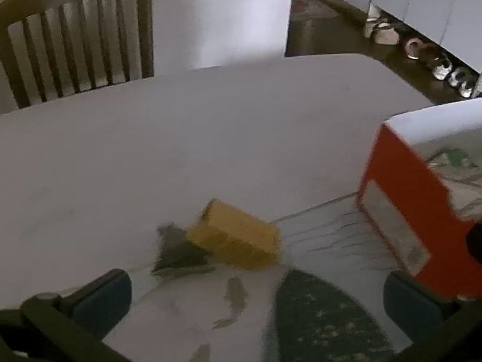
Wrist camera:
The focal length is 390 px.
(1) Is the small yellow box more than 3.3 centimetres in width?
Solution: Yes.
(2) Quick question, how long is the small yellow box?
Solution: About 7 centimetres.
